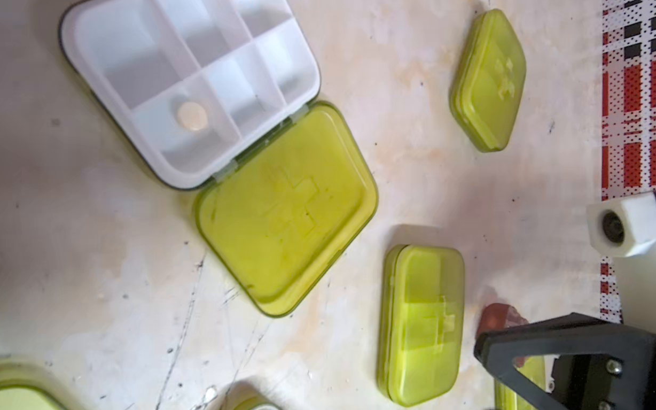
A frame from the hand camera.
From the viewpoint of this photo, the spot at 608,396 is 7 inches away.
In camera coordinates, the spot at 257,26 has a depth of 7 inches.
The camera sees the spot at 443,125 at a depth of 11 inches.
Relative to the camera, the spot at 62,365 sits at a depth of 5 inches.
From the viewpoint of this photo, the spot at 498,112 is 12 inches away.
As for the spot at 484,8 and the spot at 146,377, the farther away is the spot at 484,8.
